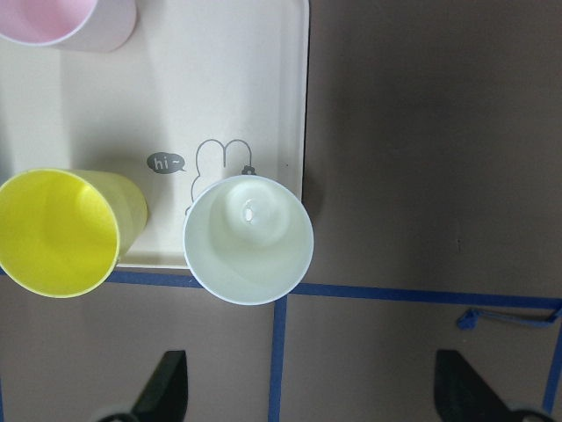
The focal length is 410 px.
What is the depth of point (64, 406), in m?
0.35
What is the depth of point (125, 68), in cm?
29.5
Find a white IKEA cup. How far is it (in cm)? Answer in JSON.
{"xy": [248, 237], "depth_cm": 32.2}
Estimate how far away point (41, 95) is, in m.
0.30
